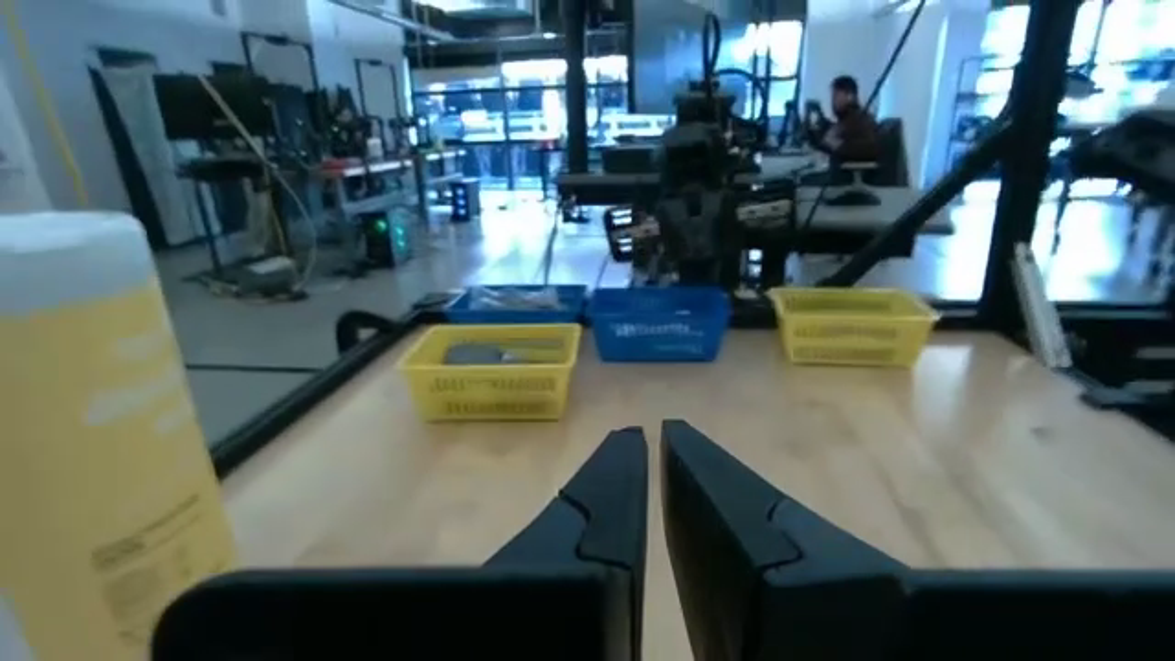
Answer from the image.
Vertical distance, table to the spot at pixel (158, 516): 0.085 m
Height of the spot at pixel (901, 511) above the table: 0.000 m
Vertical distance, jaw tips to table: 0.195 m
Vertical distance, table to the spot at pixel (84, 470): 0.123 m
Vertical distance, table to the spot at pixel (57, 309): 0.191 m
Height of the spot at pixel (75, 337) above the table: 0.179 m
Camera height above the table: 0.252 m
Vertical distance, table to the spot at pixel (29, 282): 0.203 m
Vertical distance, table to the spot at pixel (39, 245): 0.216 m
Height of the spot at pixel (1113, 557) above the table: 0.000 m
